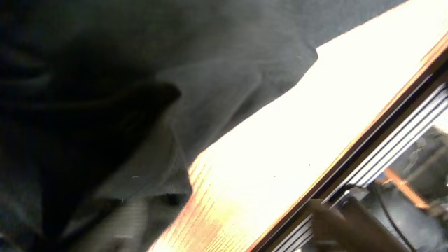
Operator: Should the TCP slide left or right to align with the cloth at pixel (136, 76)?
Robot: The cloth at pixel (136, 76)? left.
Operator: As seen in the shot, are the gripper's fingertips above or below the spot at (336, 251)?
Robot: In the shot, the gripper's fingertips are above the spot at (336, 251).
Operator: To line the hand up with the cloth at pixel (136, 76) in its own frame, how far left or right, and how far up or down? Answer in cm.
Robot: Shift 4.1 centimeters to the left and 4.6 centimeters up.
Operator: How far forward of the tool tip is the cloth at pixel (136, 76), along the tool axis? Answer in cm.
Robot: Looks like 3.5 centimeters.
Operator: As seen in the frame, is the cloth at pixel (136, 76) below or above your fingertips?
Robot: In the frame, the cloth at pixel (136, 76) is above the fingertips.
